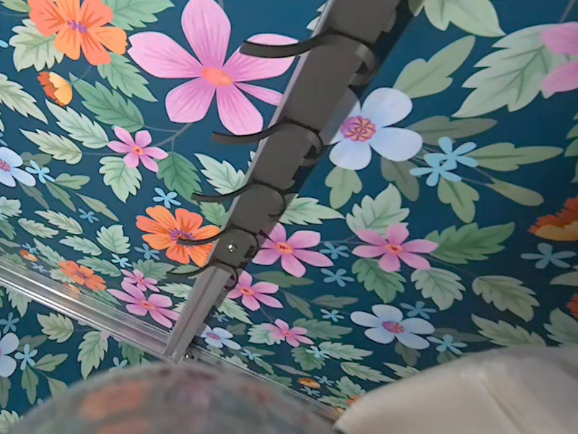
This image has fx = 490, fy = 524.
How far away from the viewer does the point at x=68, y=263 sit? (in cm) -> 70.9
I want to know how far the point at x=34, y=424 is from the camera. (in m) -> 0.070
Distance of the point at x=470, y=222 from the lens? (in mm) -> 454
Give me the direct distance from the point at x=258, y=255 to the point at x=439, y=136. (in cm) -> 24.3
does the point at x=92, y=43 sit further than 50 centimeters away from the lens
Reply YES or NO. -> NO.
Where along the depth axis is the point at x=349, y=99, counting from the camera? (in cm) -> 37.3
